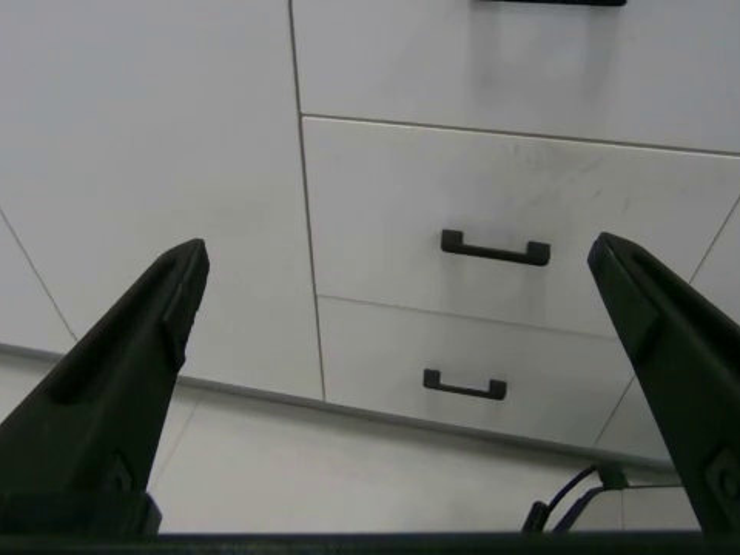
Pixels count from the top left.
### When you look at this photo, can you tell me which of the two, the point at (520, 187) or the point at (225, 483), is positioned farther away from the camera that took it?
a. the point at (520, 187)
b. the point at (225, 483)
b

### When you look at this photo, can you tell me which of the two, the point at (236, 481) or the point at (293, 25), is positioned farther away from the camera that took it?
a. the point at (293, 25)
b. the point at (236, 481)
b

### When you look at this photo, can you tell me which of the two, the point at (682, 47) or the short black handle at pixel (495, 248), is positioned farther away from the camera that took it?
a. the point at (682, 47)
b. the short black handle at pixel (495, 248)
b

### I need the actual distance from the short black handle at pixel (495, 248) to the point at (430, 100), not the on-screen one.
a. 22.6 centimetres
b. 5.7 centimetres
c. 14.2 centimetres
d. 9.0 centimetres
c

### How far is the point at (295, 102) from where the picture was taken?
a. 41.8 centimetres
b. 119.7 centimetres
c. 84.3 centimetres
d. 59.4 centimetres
a

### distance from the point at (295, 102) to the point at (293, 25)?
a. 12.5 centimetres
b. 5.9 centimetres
b

